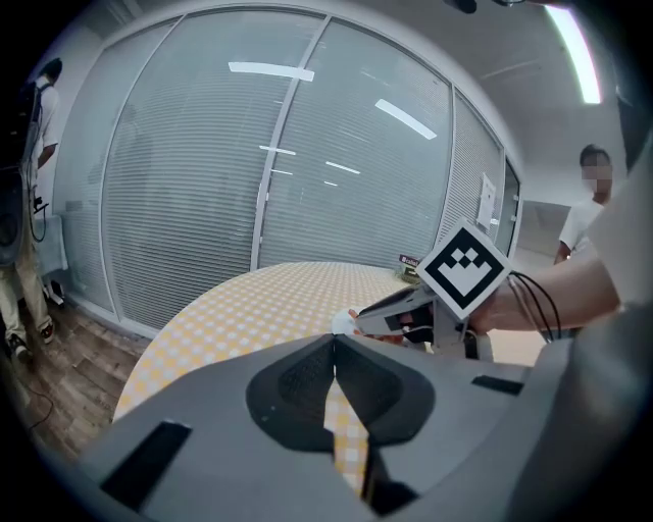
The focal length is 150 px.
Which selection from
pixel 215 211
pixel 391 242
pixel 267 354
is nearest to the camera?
pixel 267 354

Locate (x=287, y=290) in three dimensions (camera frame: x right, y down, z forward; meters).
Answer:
(-0.093, 0.068, 0.337)

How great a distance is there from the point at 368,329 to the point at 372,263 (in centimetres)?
69.5

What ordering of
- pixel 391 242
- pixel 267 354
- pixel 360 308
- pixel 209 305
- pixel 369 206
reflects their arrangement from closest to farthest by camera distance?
pixel 267 354 → pixel 209 305 → pixel 360 308 → pixel 369 206 → pixel 391 242

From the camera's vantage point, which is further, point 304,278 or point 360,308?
point 304,278

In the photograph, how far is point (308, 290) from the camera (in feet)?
1.19

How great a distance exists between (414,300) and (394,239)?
77.6 cm

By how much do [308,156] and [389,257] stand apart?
692mm

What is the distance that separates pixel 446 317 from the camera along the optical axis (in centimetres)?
12.4

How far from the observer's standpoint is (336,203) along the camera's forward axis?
2.365ft

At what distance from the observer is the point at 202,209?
565 mm

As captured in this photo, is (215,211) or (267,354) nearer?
(267,354)

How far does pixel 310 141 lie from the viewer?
60.8cm

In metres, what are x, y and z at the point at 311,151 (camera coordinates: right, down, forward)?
(-0.077, -0.504, 0.625)

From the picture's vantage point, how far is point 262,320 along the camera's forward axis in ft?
0.72

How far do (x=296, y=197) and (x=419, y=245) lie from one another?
0.80 metres

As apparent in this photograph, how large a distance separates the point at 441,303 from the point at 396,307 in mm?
52

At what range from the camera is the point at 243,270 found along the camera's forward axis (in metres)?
0.69

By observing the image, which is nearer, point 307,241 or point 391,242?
point 307,241

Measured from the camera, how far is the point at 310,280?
416mm

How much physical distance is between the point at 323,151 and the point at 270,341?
0.77 meters

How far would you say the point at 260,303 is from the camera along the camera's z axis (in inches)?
10.38

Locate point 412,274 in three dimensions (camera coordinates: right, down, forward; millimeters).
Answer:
(317, 56, 536)
